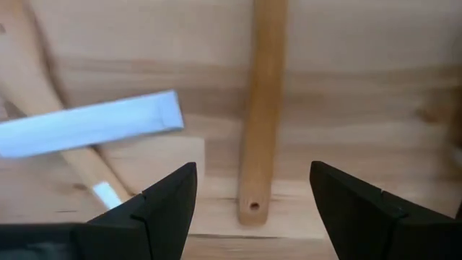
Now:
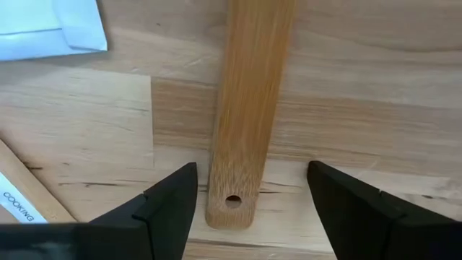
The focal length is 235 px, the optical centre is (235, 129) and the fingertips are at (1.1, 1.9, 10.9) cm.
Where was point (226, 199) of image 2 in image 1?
[250, 206]
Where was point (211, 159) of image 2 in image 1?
[240, 182]
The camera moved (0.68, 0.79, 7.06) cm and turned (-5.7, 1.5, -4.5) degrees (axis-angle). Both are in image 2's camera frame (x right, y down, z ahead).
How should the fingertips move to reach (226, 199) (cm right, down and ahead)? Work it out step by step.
Match in image 1: (250, 206)
Lens distortion: small
With the camera's turn undone = (250, 206) rotated by (5.7, -1.5, 4.5) degrees = (238, 181)
Disparity in y = 181 - 199 = -18 px
Pixels from centre = 181 - 129 = 52 px
Depth = (focal length * move down - pixels from centre * move ahead) / disparity = (235 * 0.79 - 52 * 7.06) / (-18) = (185.65 - 367.12) / (-18) = -181.47 / (-18) = 10.1 cm
Right of the camera = (x - centre x) * depth / focal length = (226 - 235) * 10.1 / 235 = -0.4 cm
Down from the camera = (y - centre y) * depth / focal length = (199 - 129) * 10.1 / 235 = 3.0 cm
Offset = (right, down, depth) - fingertips = (-0.4, 3.0, 10.1) - (1.1, 1.9, 10.9) = (-1.5, 1.1, -0.8) cm
Between the fingers? yes
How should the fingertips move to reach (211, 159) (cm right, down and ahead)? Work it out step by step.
Match in image 1: (240, 182)
Lens distortion: small
With the camera's turn undone = (240, 182) rotated by (5.7, -1.5, 4.5) degrees = (231, 158)
Disparity in x = 231 - 211 = 20 px
Pixels from centre = 231 - 235 = -4 px
Depth = (focal length * move right - pixels from centre * move ahead) / disparity = (235 * 0.68 - (-4) * 7.06) / 20 = (159.8 - (-28.24)) / 20 = 188.04 / 20 = 9.4 cm
Right of the camera = (x - centre x) * depth / focal length = (211 - 235) * 9.4 / 235 = -1.0 cm
Down from the camera = (y - centre y) * depth / focal length = (159 - 129) * 9.4 / 235 = 1.2 cm
Offset = (right, down, depth) - fingertips = (-1.0, 1.2, 9.4) - (1.1, 1.9, 10.9) = (-2.1, -0.7, -1.5) cm
Between the fingers? maybe
